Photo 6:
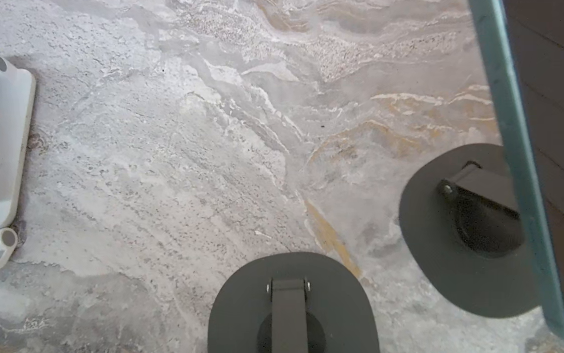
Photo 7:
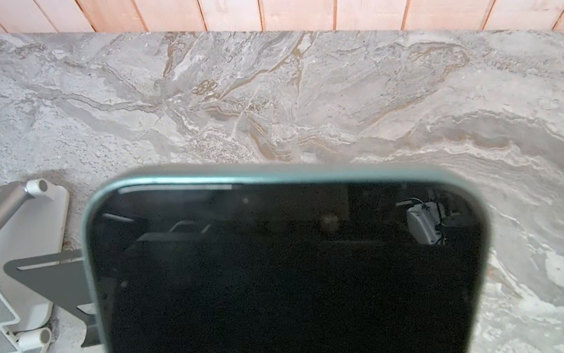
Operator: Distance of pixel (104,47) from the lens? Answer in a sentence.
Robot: Its depth is about 37.8 cm.
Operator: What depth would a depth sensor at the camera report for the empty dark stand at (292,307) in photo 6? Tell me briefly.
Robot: Depth: 14.9 cm.
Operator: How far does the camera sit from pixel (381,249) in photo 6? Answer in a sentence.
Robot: I'd estimate 17.4 cm.
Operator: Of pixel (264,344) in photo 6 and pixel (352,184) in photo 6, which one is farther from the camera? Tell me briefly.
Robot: pixel (352,184) in photo 6
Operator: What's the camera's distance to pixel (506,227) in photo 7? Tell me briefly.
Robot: About 24.1 cm.
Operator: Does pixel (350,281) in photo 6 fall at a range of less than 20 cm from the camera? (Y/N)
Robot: Y
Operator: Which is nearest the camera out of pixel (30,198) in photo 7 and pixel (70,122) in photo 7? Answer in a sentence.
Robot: Pixel (30,198) in photo 7 is the nearer one.
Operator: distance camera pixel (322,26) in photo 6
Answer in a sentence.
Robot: I'd estimate 23.6 cm.
